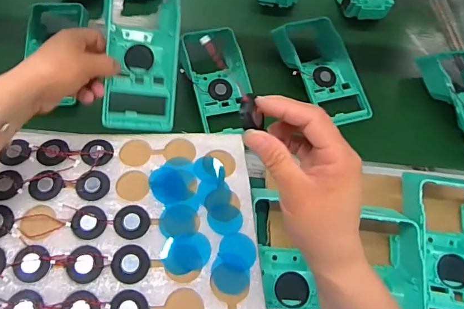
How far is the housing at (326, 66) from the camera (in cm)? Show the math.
Edges: (299, 21), (346, 124)
True span: about 16.7 cm
Span in the image = sqrt((346 - 299)^2 + (124 - 21)^2) = 113 px
Focal length: about 390 px
Depth = focal length * true span / span in the image = 390 * 16.7 / 113 = 57.6 cm
